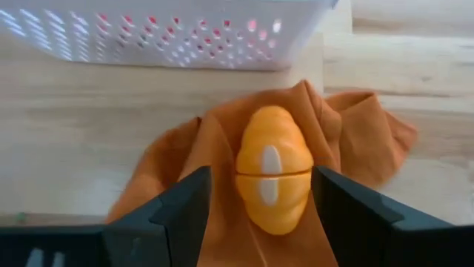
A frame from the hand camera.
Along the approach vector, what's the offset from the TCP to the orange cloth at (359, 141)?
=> Around 4.2 cm forward.
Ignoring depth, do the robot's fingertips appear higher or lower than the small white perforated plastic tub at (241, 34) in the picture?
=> The robot's fingertips are lower in the picture.
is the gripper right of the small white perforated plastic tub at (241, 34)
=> yes
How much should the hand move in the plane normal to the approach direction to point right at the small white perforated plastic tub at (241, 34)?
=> Move 1.1 cm left and 6.0 cm up.
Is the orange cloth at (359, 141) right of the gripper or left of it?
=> Right, as far as I can tell.
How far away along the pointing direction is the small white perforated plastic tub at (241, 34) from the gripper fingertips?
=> I'd say 2.9 cm.
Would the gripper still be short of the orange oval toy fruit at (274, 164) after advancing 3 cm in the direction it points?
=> no
